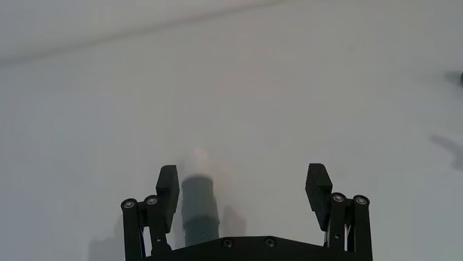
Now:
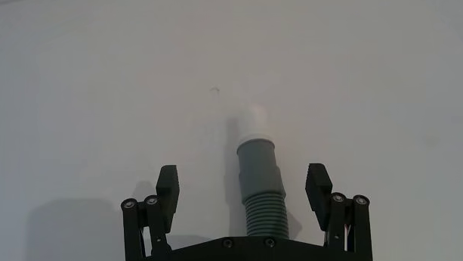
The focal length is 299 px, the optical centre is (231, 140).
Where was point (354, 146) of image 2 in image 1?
[274, 180]
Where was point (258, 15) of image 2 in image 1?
[204, 76]
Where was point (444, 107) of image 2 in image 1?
[349, 147]
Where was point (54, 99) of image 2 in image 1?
[26, 148]
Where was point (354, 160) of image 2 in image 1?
[273, 191]
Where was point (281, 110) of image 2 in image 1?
[217, 152]
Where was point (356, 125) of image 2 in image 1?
[277, 163]
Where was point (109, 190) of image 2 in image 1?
[68, 223]
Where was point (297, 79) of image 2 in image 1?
[231, 128]
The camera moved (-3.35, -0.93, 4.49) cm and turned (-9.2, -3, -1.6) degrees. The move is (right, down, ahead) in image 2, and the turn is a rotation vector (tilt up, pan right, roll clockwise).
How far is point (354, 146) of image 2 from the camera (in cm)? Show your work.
Match in image 1: (274, 180)
Lens distortion: small
With the camera's turn undone = (274, 180) rotated by (9.2, 3, 1.6) degrees = (289, 133)
Parallax in x = 289 - 354 = -65 px
Pixels from centre = 289 - 231 = 58 px
Depth = (focal length * move right - pixels from centre * move ahead) / parallax = (299 * (-3.35) - 58 * 4.49) / (-65) = (-1001.65 - 260.42) / (-65) = -1262.07 / (-65) = 19.4 cm
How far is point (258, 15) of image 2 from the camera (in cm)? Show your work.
Match in image 1: (204, 76)
Lens distortion: small
With the camera's turn undone = (204, 76) rotated by (9.2, 3, 1.6) degrees = (221, 23)
Parallax in x = 221 - 258 = -37 px
Pixels from centre = 221 - 231 = -10 px
Depth = (focal length * move right - pixels from centre * move ahead) / parallax = (299 * (-3.35) - (-10) * 4.49) / (-37) = (-1001.65 - (-44.9)) / (-37) = -956.75 / (-37) = 25.9 cm
